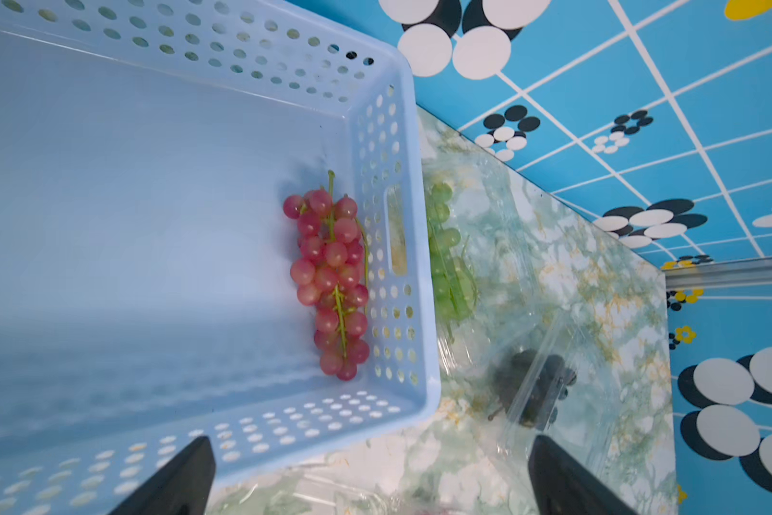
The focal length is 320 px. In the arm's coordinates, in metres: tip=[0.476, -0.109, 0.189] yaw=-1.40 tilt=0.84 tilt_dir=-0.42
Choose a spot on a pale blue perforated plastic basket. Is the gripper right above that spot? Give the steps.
Pale blue perforated plastic basket: pixel (108, 137)
Going straight down, the gripper lands at: (243, 385)
Gap right in the image ≈ -0.098 m
Gap up in the image ≈ 0.156 m
Image right, in the arm's axes = (cos(yaw), sin(yaw)) = (cos(-1.40), sin(-1.40)) = (0.170, -0.985)
Image up, in the arm's axes = (-sin(yaw), cos(yaw)) = (0.985, 0.170)
Move = gap right · image right + gap up · image up = -0.098 · (0.170, -0.985) + 0.156 · (0.985, 0.170) = (0.137, 0.123) m
Target = tip + move = (0.476, -0.109) + (0.137, 0.123) = (0.613, 0.014) m
Distance to move = √(0.137² + 0.123²) = 0.184 m
Lined up (within 0.02 m)? 0.184 ≥ 0.02, so no
